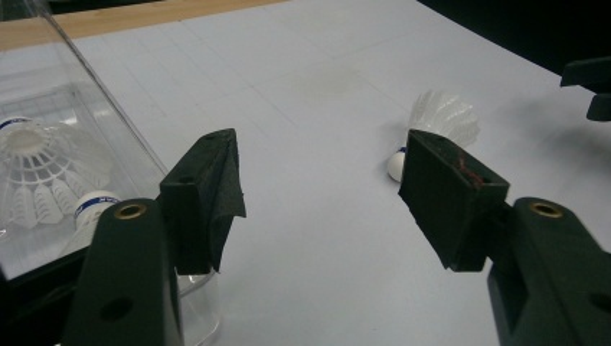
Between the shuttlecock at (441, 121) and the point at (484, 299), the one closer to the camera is the point at (484, 299).
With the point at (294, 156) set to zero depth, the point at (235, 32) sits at twelve centimetres.
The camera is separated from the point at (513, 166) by thirty centimetres.
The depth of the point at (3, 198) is nineteen centimetres.
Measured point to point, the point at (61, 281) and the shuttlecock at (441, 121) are twenty-six centimetres apart.
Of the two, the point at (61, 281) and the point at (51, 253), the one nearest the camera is the point at (61, 281).
